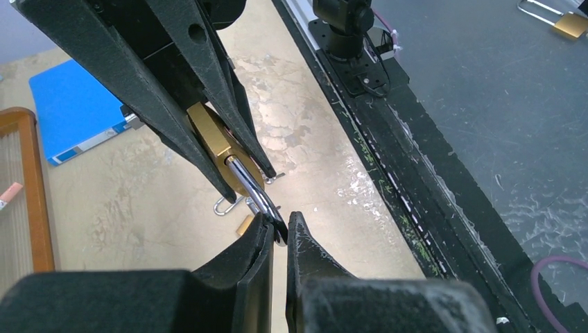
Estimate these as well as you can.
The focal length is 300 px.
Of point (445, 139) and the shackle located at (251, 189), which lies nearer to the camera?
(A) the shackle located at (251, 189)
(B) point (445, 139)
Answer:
(A) the shackle located at (251, 189)
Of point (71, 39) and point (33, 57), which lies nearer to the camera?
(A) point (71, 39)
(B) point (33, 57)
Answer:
(A) point (71, 39)
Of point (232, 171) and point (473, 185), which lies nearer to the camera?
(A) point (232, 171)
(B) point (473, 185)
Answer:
(A) point (232, 171)
